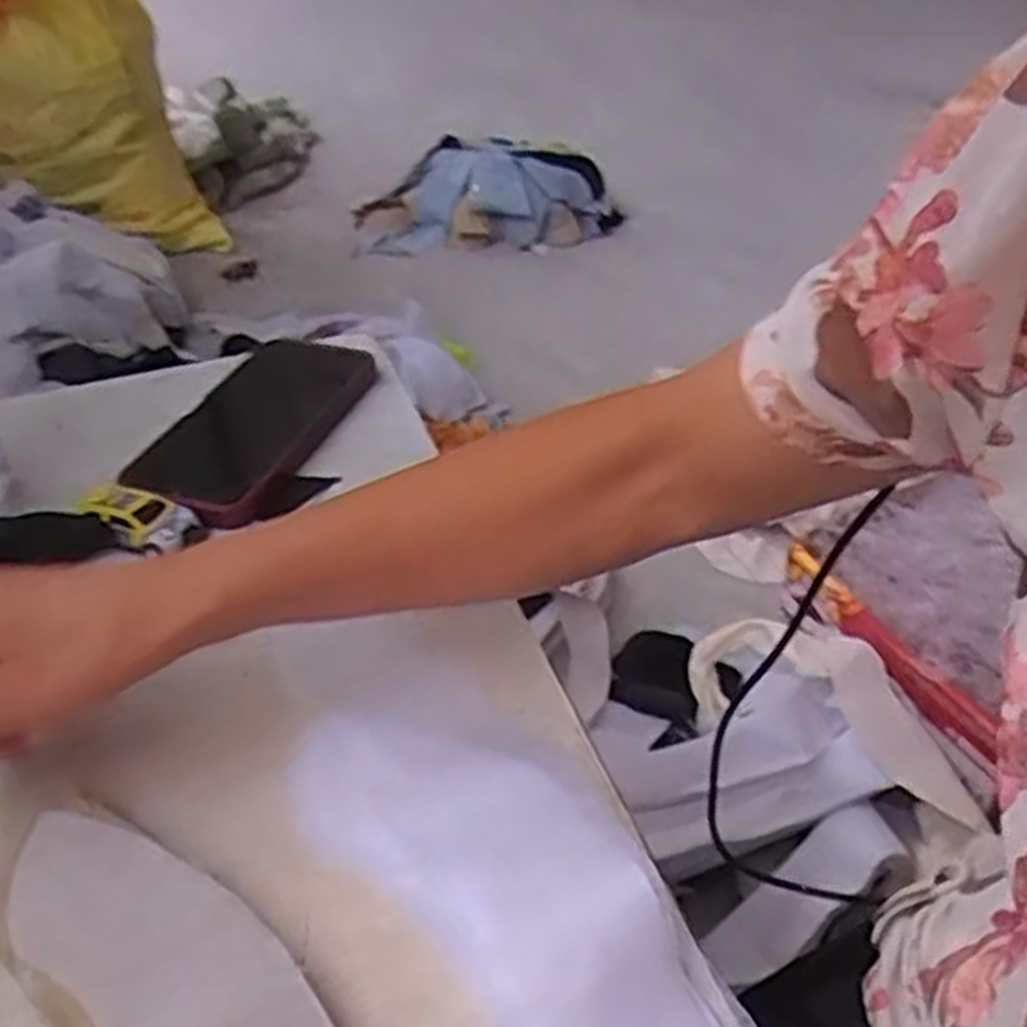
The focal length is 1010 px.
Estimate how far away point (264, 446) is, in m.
0.57
